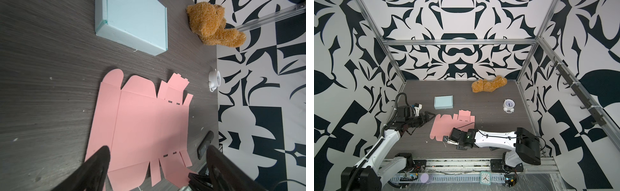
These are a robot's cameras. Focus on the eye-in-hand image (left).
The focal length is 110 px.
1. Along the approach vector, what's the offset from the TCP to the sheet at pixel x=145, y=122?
139mm
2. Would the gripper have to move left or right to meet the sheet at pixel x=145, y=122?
left
